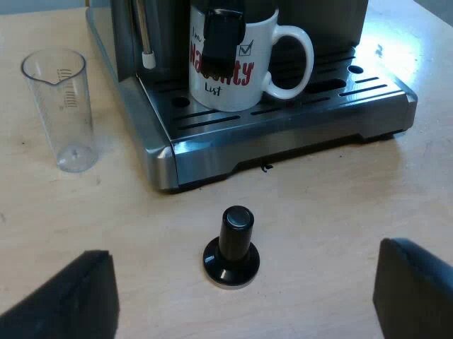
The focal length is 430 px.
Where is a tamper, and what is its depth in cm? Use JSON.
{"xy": [233, 244], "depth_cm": 33.6}
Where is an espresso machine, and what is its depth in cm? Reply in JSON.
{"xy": [153, 148], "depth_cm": 39.4}
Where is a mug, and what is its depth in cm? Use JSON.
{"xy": [258, 85], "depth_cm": 42.7}
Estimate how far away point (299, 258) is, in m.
0.392
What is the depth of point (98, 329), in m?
0.104
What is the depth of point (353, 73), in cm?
50.8
